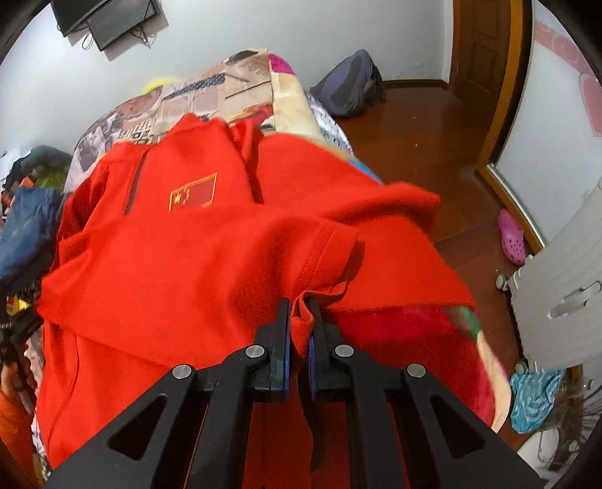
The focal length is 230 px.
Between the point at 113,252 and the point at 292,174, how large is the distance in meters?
0.196

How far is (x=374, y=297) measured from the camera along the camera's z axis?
0.424 ft

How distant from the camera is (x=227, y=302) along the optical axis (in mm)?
113

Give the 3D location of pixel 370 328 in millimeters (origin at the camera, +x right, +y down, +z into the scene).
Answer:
(43, 45, 120)

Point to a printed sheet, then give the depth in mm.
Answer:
(211, 98), 495 mm

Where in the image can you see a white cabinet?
(564, 286)

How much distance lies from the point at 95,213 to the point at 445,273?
0.435m

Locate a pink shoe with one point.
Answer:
(511, 237)

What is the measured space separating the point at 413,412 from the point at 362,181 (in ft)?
0.677

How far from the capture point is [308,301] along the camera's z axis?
0.360 feet

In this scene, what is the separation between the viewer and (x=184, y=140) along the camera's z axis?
9.75 inches

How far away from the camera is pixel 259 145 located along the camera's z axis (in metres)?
0.238

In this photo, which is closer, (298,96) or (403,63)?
(298,96)

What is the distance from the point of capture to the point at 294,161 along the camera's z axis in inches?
8.75

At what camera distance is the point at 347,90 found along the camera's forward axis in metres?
1.017

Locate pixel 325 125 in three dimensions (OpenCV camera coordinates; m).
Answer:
(0.078, -0.302, 0.510)

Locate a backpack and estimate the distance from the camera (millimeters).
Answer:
(350, 87), 1003 millimeters

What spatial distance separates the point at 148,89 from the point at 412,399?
1.616 metres

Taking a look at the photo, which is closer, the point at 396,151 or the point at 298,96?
the point at 298,96

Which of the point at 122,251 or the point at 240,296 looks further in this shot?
the point at 122,251

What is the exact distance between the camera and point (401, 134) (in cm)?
102.1
